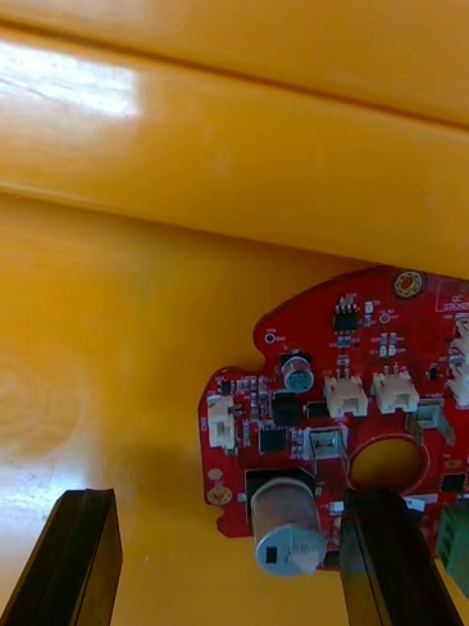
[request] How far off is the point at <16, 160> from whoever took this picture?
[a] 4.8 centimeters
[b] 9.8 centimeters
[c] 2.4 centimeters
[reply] [a] 4.8 centimeters
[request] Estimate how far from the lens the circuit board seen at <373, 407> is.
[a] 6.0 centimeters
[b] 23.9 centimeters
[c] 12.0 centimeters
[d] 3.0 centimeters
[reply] [c] 12.0 centimeters
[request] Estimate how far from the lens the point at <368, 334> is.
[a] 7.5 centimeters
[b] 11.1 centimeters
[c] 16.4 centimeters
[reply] [b] 11.1 centimeters
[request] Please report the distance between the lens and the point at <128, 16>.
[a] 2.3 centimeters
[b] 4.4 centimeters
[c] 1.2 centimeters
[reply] [b] 4.4 centimeters
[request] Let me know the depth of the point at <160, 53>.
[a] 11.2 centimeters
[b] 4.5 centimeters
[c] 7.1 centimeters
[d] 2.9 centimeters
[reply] [b] 4.5 centimeters
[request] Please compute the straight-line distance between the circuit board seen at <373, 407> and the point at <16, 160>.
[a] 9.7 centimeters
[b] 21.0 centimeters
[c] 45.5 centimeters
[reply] [a] 9.7 centimeters
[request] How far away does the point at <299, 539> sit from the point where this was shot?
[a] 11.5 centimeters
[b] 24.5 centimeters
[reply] [a] 11.5 centimeters
